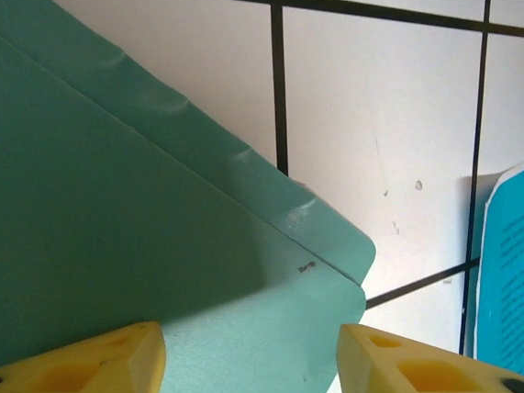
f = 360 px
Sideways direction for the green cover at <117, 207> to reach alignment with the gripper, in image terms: right.
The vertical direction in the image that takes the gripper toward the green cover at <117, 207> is up.
